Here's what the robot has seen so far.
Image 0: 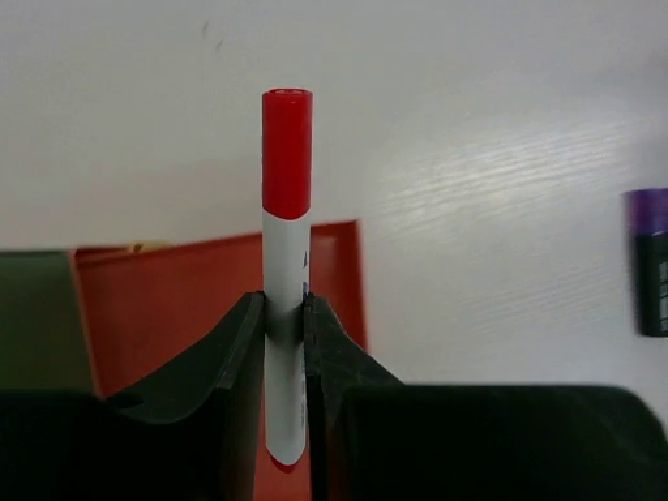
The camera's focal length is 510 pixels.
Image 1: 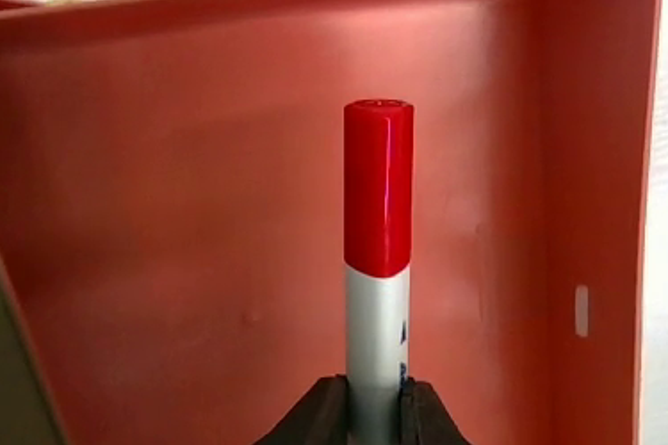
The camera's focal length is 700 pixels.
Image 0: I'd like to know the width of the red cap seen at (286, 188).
0.012 m
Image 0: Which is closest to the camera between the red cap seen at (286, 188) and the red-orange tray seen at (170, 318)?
the red cap
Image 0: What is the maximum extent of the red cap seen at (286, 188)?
0.032 m
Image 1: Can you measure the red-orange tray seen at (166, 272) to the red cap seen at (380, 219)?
0.112 m
